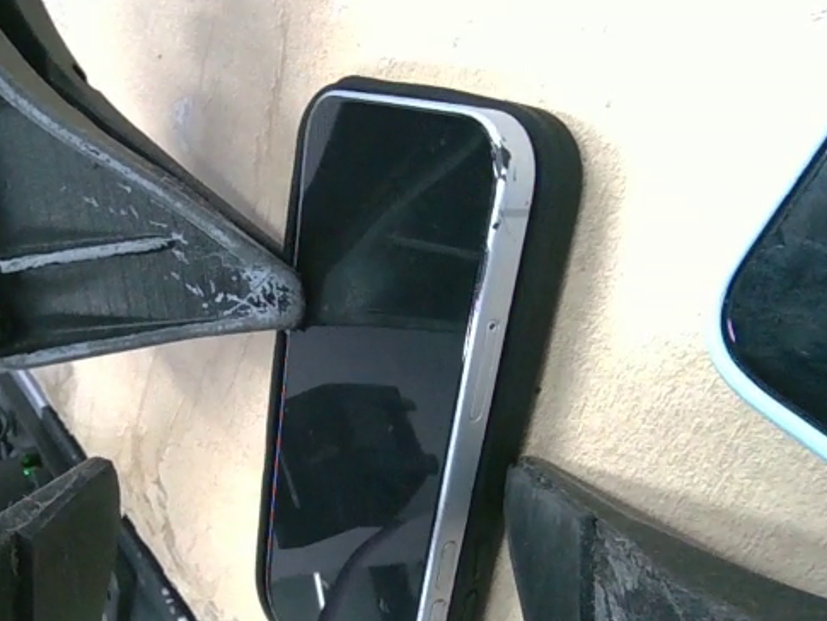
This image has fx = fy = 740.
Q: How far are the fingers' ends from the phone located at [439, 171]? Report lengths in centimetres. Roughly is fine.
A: 6 centimetres
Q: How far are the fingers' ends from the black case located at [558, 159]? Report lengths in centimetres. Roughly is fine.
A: 7 centimetres
